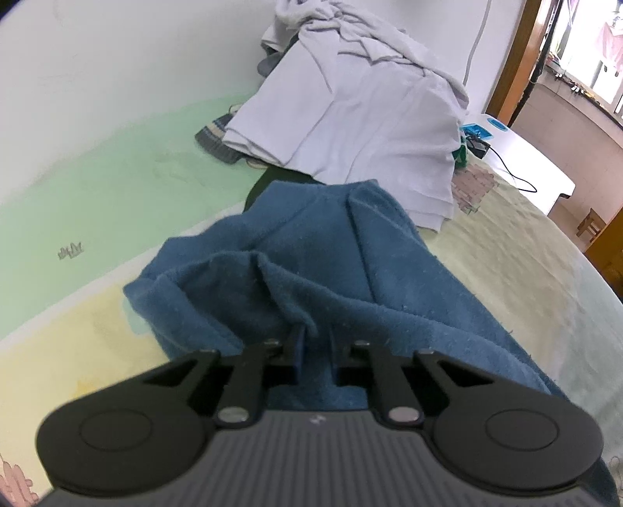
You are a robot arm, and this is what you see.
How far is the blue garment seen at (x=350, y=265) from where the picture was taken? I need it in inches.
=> 8.3 inches
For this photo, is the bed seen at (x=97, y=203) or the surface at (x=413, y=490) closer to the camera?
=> the surface at (x=413, y=490)
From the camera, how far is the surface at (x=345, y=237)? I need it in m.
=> 0.224 metres
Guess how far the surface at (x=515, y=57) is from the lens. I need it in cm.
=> 79.4 centimetres
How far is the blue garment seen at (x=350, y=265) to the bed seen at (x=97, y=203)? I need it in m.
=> 0.270 metres
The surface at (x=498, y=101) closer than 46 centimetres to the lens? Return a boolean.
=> false
